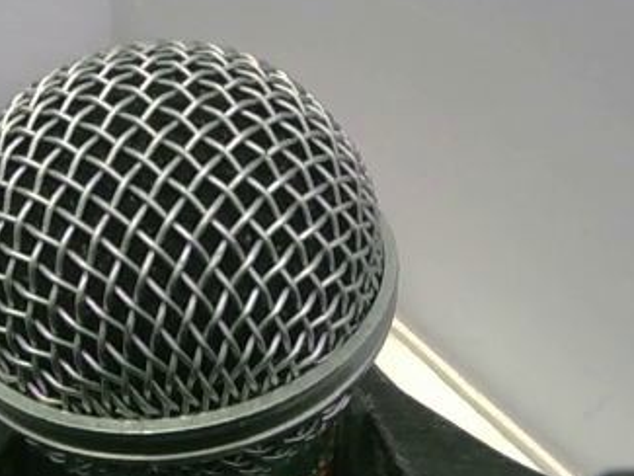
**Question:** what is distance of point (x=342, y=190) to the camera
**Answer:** 9.2 centimetres

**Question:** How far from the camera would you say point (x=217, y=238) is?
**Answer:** 8.2 centimetres

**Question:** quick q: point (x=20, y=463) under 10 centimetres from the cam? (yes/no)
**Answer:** yes

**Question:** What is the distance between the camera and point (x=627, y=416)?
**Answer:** 48.0 centimetres

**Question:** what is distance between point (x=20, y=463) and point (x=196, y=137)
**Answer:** 4.3 centimetres

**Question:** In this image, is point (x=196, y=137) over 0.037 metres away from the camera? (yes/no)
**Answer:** yes

